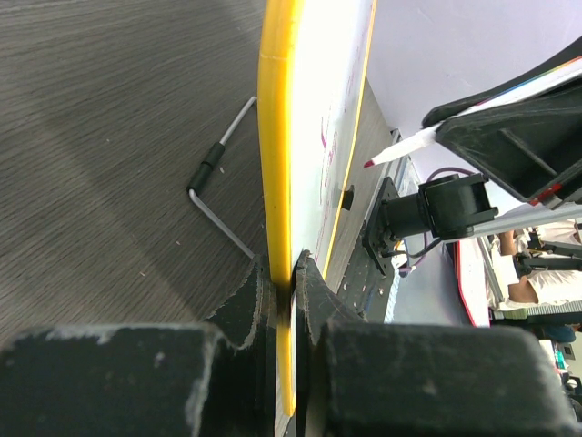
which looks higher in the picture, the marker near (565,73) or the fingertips In the picture, the marker near (565,73) appears higher than the fingertips.
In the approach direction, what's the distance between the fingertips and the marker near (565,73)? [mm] About 102 mm, forward only.
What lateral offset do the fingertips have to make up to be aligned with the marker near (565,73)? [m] Close to 0.153 m right.
